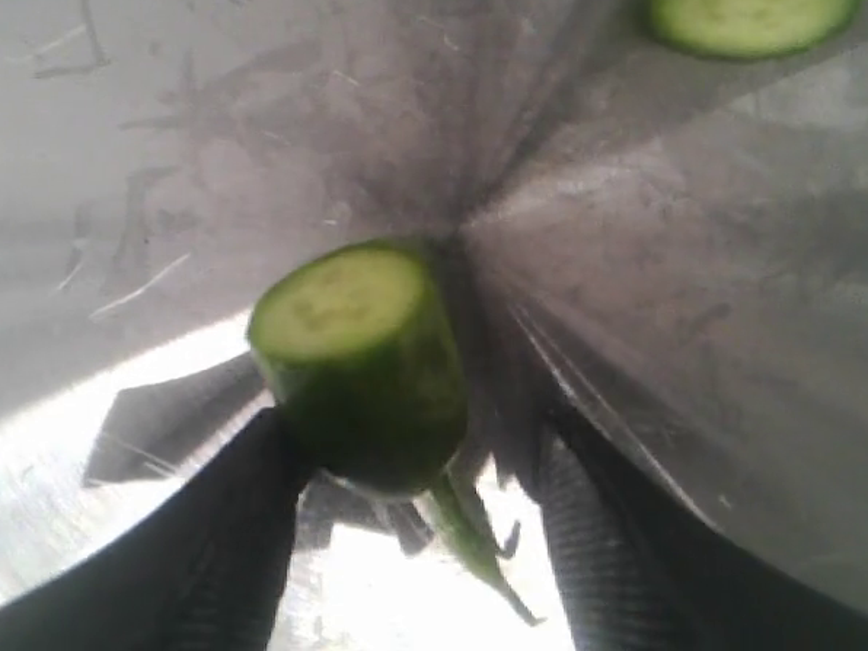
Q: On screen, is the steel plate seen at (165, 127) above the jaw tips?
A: Yes.
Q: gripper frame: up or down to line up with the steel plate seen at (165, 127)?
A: Up.
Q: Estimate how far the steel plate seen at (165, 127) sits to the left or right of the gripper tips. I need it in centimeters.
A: 4.3 cm to the left.
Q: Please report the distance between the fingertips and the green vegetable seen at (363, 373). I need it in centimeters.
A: 3.1 cm.
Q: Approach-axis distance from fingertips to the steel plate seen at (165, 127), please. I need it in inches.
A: 0.8 in.
